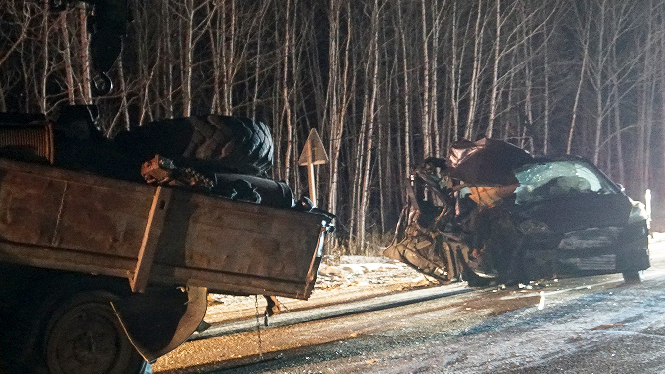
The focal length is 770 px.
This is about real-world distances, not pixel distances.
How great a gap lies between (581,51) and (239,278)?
2826 cm

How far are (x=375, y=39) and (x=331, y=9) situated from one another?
5.47 feet

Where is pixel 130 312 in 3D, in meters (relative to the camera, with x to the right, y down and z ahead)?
(-1.45, 0.90, 5.50)

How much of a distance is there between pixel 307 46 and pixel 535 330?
18795 mm

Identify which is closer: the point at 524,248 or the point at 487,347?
the point at 487,347

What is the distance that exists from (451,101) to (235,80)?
734cm

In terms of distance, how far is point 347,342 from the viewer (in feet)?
24.9

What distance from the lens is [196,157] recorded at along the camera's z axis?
6.30 m

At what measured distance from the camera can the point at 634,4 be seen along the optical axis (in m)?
31.9

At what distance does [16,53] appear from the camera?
19.0 meters

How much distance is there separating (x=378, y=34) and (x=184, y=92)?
23.7ft

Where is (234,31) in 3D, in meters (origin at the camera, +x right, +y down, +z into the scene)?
(-2.37, -3.78, 18.56)

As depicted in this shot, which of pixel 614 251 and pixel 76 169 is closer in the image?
pixel 76 169

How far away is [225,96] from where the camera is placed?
1831 cm

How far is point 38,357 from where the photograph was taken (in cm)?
518

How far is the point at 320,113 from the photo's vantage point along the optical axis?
27066 millimetres

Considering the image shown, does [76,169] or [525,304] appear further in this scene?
[525,304]

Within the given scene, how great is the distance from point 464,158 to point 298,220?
20.0ft

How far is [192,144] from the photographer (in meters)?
6.28

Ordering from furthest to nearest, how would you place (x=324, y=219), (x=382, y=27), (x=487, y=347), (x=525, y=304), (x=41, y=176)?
(x=382, y=27), (x=525, y=304), (x=487, y=347), (x=324, y=219), (x=41, y=176)

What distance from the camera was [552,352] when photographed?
6845mm

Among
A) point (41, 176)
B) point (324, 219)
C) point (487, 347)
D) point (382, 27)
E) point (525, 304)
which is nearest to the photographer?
point (41, 176)

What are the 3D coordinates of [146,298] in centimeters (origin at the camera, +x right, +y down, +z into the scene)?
(-136, 82, 559)
